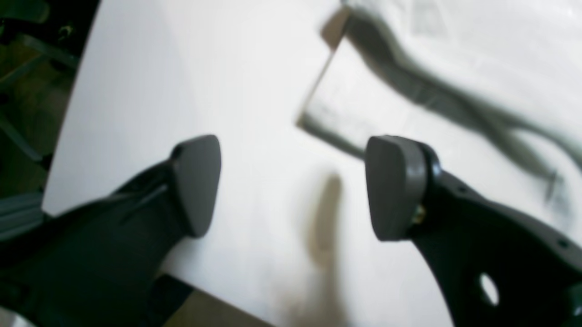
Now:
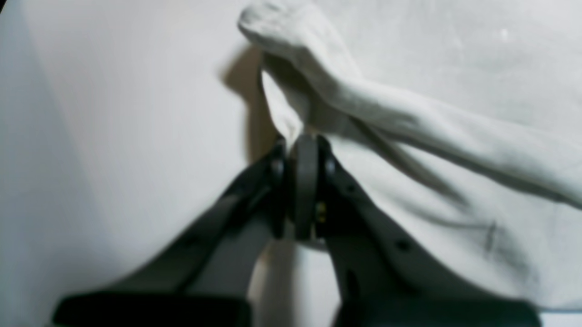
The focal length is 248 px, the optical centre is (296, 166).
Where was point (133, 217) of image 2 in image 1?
[230, 141]
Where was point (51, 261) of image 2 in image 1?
hidden
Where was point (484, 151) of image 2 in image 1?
[551, 111]
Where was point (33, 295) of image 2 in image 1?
hidden
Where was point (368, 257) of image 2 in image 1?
on the gripper
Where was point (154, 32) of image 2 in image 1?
out of view
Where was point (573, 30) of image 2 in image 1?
out of view
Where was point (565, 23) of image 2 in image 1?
out of view
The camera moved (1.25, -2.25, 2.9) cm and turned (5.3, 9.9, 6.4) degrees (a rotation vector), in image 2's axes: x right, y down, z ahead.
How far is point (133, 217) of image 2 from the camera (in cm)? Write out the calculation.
Same point in image 1: (230, 141)
Lens distortion: small
Without the rotation = (230, 141) rotated by (-5.3, -9.9, -6.4) degrees = (181, 174)
Disparity in x = 181 - 133 = 48 px
Pixels from centre = 181 - 296 = -115 px
Depth = (focal length * move right - pixels from centre * move ahead) / disparity = (248 * 1.25 - (-115) * 2.9) / 48 = (310 - (-333.5)) / 48 = 643.5 / 48 = 13.4 cm
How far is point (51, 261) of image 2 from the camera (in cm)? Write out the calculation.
Same point in image 1: hidden, so can't triangulate
Depth: about 13.0 cm
